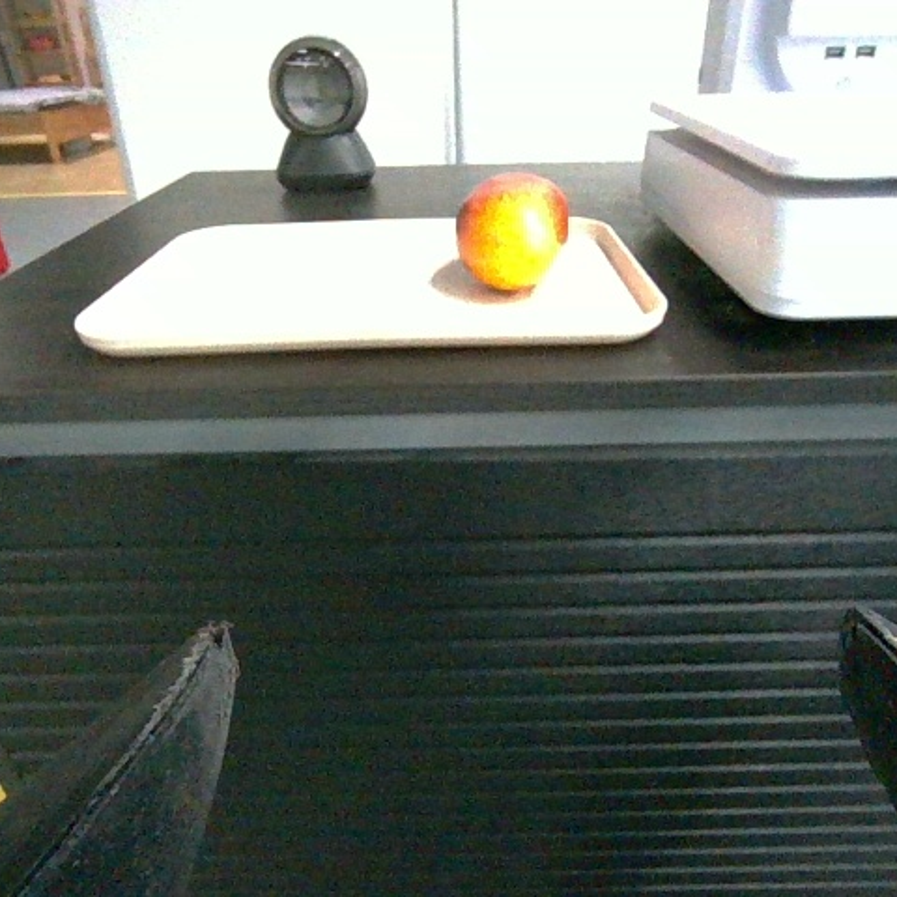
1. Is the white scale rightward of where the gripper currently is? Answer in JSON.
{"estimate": true}
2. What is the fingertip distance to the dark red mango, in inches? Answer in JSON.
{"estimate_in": 13}
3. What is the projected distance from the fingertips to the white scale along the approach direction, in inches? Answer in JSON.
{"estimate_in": 10}
